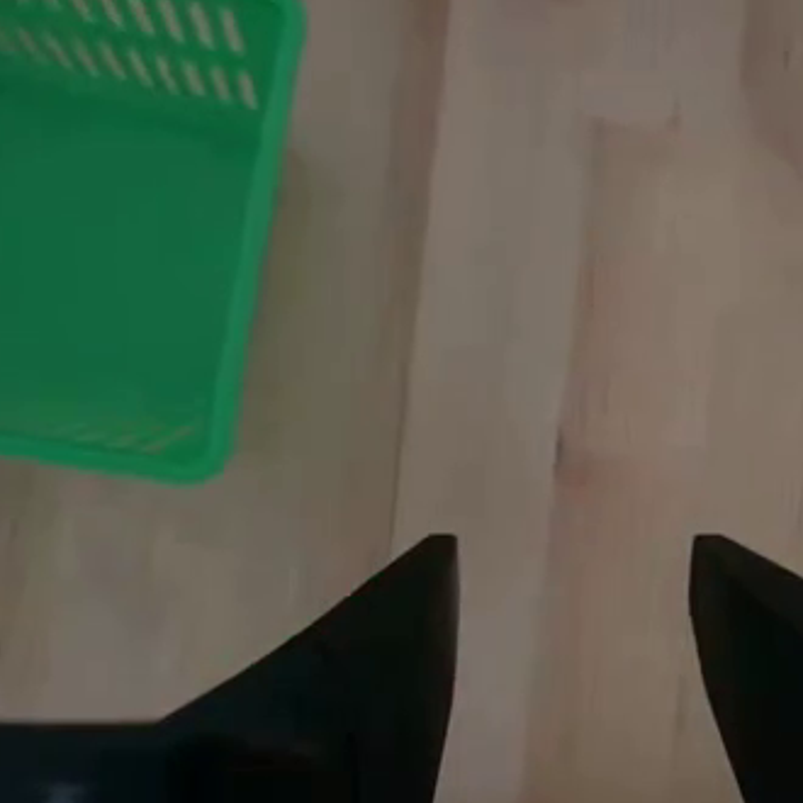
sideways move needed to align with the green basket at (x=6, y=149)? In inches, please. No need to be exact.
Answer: left: 6 inches
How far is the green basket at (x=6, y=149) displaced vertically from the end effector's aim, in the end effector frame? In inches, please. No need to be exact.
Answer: up: 2 inches
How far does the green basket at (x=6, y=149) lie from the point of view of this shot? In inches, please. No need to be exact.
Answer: 8 inches
